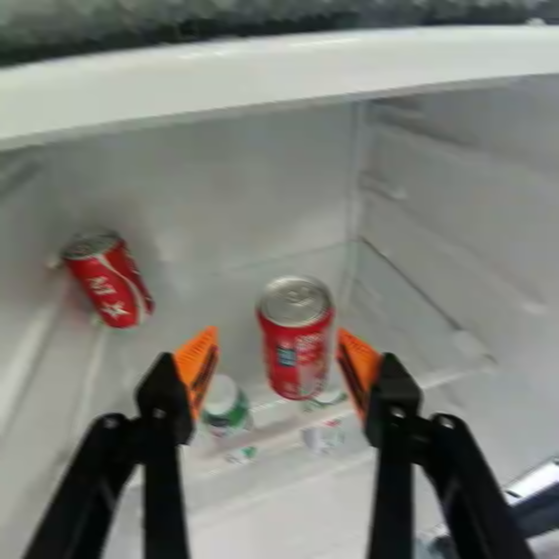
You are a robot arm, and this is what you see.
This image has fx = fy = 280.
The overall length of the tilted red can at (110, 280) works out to eleven centimetres.
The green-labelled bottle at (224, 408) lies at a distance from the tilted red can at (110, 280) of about eighteen centimetres.
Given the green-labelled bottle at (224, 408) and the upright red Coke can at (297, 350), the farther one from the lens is the green-labelled bottle.
